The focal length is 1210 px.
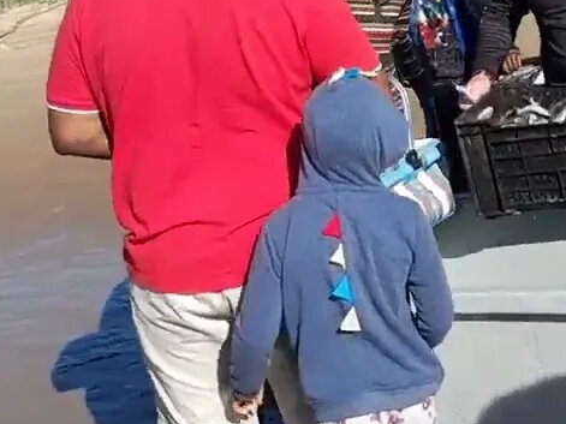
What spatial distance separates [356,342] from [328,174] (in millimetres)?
389

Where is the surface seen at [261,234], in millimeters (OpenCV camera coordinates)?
(-48, 52, 2815)

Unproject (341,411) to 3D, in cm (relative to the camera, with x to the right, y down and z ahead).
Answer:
(14, 46, 282)

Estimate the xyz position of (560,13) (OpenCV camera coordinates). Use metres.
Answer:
(0.94, -0.68, 4.03)

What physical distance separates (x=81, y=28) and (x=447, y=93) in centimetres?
280

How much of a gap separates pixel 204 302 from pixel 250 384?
22 centimetres

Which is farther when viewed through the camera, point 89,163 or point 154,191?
point 89,163

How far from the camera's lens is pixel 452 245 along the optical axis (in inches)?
169

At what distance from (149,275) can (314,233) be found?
43 centimetres

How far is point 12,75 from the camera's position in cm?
1681

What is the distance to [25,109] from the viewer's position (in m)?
13.8

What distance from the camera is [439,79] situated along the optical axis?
5395 mm

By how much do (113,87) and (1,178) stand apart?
8.25m

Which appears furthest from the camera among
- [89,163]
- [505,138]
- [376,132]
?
[89,163]

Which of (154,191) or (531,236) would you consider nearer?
(154,191)

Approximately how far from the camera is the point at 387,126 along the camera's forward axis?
2702 millimetres

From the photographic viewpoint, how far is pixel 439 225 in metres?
4.26

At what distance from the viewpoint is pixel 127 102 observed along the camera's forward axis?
283 centimetres

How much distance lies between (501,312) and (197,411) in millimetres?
781

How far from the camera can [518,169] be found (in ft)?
12.0

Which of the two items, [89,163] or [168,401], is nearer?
[168,401]

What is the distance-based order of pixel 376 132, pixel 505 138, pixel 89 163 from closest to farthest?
pixel 376 132
pixel 505 138
pixel 89 163

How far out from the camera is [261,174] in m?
2.85
